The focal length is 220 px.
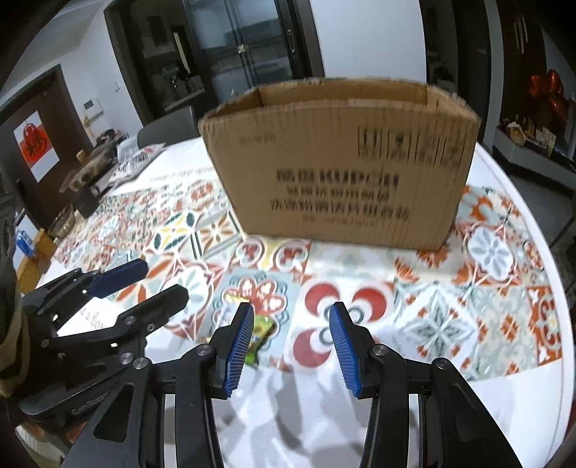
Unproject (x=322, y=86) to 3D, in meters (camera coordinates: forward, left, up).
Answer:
(0.220, -0.039, 0.200)

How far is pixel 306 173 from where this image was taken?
175 mm

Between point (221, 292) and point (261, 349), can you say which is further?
point (221, 292)

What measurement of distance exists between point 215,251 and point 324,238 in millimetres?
134

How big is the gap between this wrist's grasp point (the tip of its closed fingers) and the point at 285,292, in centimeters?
8.5

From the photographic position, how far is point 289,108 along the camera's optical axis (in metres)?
0.132

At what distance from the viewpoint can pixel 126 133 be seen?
1459 millimetres

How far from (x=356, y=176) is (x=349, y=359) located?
0.134 m

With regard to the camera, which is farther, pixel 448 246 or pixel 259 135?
pixel 448 246

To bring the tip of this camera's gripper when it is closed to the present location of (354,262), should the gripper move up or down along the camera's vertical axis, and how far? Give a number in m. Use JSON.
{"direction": "up", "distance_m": 0.021}

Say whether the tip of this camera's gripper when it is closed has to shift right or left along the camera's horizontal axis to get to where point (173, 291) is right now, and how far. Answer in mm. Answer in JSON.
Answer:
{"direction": "left", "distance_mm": 77}

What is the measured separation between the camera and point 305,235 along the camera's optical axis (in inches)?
9.48

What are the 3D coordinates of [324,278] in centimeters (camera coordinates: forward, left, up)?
(21.5, -3.2, -3.0)

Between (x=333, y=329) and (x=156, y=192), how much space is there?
49.8 centimetres

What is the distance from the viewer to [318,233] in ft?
0.762

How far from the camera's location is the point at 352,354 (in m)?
0.078

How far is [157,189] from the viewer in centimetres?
44.3

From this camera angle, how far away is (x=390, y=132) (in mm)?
124

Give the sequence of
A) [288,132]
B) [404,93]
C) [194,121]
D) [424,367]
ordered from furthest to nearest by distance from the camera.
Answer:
1. [194,121]
2. [404,93]
3. [288,132]
4. [424,367]

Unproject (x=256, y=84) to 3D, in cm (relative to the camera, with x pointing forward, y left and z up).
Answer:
(116.1, 23.2, 108.4)

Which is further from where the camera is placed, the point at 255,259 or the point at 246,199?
the point at 255,259

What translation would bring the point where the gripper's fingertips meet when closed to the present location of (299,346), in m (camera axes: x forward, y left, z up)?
(0.047, -0.006, -0.047)

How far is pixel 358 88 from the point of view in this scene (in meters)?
0.209

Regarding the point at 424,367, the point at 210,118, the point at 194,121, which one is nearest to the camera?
the point at 424,367

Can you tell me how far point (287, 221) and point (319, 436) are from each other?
8.01 inches

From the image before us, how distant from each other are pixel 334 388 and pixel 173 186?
0.476 metres

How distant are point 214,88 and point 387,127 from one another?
162.8 cm
